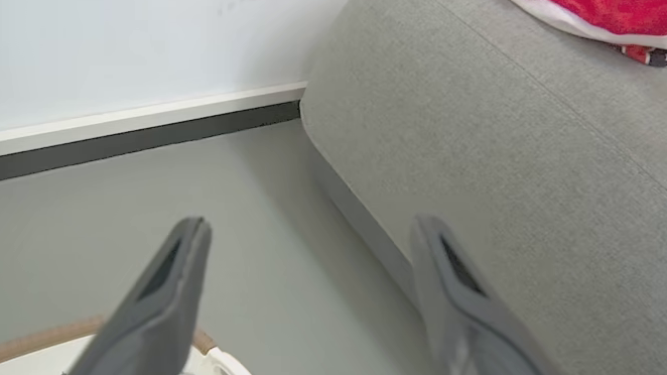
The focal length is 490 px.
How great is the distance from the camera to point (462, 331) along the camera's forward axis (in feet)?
0.26

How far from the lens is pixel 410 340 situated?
59.8cm

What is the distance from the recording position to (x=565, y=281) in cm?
40.2

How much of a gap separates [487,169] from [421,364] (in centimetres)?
26.7

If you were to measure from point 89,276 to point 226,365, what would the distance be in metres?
0.26

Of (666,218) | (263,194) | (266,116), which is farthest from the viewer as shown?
(266,116)

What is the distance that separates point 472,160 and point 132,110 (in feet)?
1.38

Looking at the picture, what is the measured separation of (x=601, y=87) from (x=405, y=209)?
20.5 centimetres

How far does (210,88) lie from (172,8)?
13.9 cm

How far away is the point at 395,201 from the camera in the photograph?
527 millimetres

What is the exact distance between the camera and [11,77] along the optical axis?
1.593 ft

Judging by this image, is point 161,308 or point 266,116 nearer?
point 161,308

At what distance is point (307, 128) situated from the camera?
0.62m

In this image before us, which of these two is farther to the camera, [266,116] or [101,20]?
[266,116]

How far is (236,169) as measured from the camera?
69.8 centimetres

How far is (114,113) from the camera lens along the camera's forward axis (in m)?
0.60

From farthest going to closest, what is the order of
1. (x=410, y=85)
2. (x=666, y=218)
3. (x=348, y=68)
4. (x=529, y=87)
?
(x=348, y=68), (x=410, y=85), (x=529, y=87), (x=666, y=218)

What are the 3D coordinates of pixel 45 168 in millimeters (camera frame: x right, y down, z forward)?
(-358, -24, 586)

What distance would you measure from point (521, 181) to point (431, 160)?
3.50 inches

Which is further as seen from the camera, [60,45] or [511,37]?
[60,45]

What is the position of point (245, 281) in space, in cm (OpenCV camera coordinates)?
(-10.4, 11.1, 57.6)

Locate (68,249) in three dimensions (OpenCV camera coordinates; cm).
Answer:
(-29.7, 6.9, 52.9)

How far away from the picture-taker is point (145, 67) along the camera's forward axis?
0.58 m
